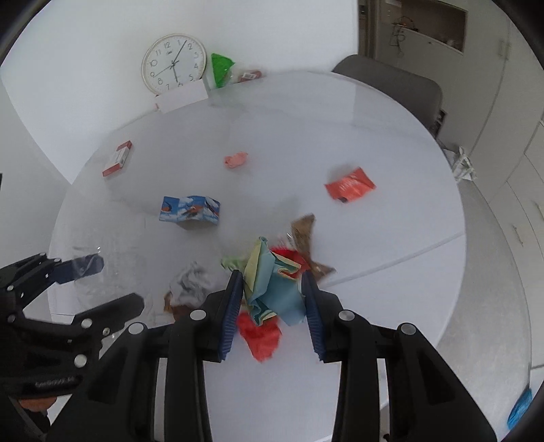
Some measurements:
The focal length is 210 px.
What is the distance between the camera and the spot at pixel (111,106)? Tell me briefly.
It's about 58.9 cm away.

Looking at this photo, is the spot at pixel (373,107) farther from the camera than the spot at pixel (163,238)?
yes

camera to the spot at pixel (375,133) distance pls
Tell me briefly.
Somewhere near 42.4 cm.

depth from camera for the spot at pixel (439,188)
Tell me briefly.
32.4 cm.

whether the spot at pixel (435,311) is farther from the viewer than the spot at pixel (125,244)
no

